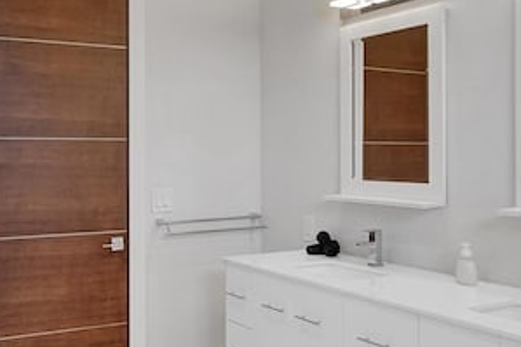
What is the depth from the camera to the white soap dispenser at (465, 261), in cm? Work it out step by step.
Edge pixels: (463, 242), (468, 285)
Physical span parallel to the image plane: about 15.8 cm
Span in pixels = sqrt((468 - 463)^2 + (285 - 242)^2) = 43 px
Focal length: about 650 px
Depth = focal length * physical span / span in pixels = 650 * 15.8 / 43 = 238.8 cm
